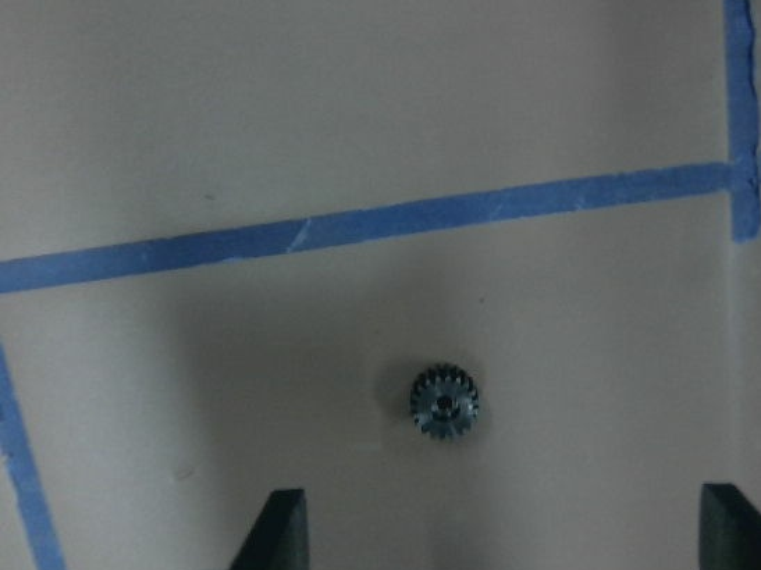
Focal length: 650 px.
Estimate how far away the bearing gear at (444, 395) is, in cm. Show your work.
Actual size ≈ 2.3 cm
Endpoints: (444, 364), (444, 438)
Size in the image = 438 − 364 = 74 px
Depth = focal length × actual size ÷ size in the image = 650 × 2.3 ÷ 74 = 20.2 cm
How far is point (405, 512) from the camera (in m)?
0.221
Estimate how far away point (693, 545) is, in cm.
22.9
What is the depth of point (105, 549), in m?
0.219
